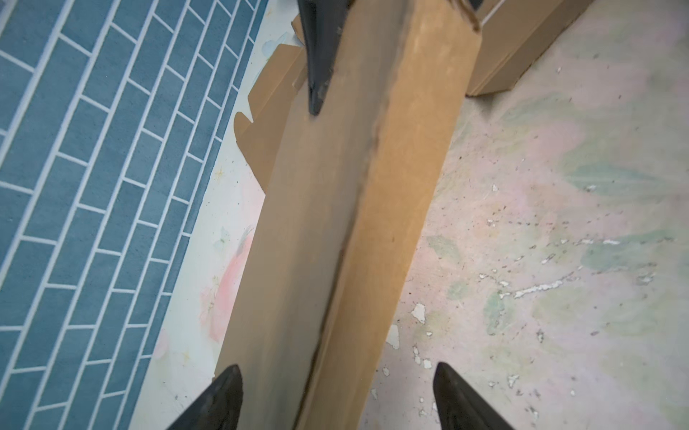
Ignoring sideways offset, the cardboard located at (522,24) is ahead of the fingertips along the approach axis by 24 centimeters.
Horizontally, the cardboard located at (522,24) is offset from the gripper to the right.
